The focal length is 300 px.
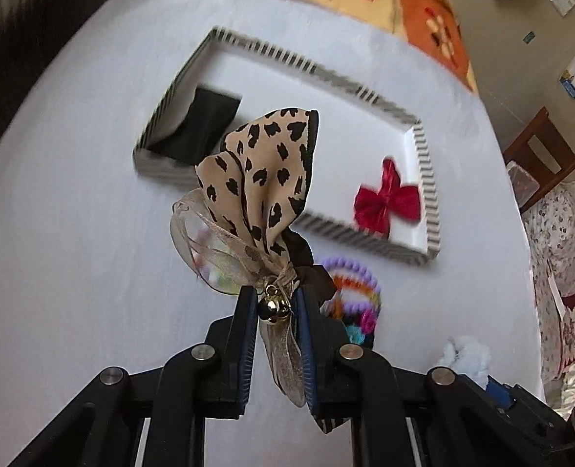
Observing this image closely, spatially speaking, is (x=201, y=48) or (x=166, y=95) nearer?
(x=166, y=95)

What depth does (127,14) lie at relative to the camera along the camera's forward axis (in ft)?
0.988

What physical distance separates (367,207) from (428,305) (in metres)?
0.143

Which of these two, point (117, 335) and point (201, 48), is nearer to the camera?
point (117, 335)

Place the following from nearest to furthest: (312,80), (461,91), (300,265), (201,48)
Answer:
(300,265)
(201,48)
(312,80)
(461,91)

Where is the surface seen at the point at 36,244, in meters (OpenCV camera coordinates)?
(-0.213, 0.013, 0.190)

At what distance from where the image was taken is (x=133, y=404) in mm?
63

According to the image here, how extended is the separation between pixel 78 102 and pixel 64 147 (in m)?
0.061

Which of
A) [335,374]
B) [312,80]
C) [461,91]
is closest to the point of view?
[335,374]

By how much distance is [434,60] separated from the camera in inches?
18.16

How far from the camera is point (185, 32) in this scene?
0.328 meters

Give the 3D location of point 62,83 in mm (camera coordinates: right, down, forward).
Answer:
(-257, -168, 239)

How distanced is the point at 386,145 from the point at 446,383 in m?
0.388

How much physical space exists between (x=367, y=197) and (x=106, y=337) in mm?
285

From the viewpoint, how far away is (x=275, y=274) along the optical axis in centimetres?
12.8

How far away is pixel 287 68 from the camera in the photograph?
364 millimetres

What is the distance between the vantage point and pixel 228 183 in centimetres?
11.7

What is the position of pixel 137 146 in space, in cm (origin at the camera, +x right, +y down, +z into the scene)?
(-12.6, -7.1, 22.1)

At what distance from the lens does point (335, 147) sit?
0.358 metres

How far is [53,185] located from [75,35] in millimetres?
241

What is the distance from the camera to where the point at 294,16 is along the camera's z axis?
0.376 m

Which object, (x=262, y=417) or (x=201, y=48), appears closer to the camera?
(x=262, y=417)

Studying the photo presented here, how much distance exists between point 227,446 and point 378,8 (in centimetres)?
66.7
